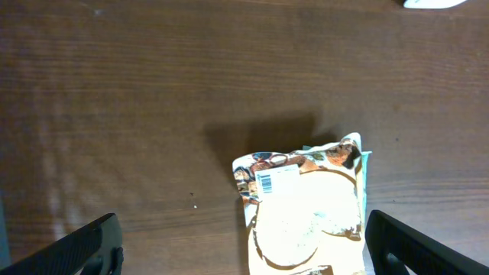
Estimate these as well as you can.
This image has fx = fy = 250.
Question: Right or left: which way to slide the gripper toward the small barcode?
Answer: Right.

Question: What forward advance puts the fingertips level with the small barcode? Answer in centimeters.
Answer: 16cm.

